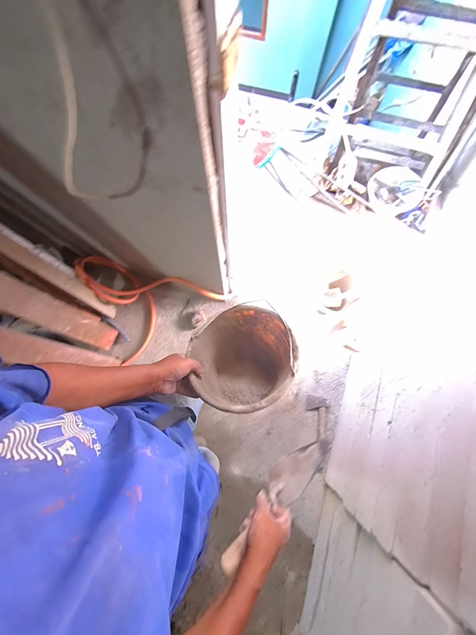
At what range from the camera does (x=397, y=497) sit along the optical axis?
74.8cm

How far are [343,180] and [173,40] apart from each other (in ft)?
4.24

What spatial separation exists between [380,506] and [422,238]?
1.25 meters

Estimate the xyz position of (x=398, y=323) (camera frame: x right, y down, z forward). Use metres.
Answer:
(0.752, 0.030, 1.230)

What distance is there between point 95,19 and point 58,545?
551 millimetres

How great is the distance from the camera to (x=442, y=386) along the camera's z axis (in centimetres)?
70.5

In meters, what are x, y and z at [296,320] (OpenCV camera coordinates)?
(0.319, 0.016, 1.425)

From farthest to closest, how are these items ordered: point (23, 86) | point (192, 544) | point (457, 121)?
point (457, 121) > point (23, 86) > point (192, 544)

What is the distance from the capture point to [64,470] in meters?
0.22

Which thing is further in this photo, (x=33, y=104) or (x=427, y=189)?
(x=427, y=189)

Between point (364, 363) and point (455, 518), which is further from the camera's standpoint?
point (364, 363)

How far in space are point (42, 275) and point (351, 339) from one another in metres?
1.39

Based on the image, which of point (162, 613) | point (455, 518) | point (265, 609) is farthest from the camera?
point (265, 609)

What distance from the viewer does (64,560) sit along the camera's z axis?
0.570 feet

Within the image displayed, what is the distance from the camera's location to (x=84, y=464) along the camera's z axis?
9.56 inches

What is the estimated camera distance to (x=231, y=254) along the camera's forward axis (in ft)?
4.48

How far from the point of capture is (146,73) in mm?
384

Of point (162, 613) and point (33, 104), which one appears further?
point (33, 104)

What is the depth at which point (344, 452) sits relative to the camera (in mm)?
1094

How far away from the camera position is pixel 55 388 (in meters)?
0.38

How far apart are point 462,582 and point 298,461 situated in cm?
36.6

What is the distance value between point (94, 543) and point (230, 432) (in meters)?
1.12

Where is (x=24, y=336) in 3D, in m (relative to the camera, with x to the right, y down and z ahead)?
(-0.705, 0.062, 0.863)
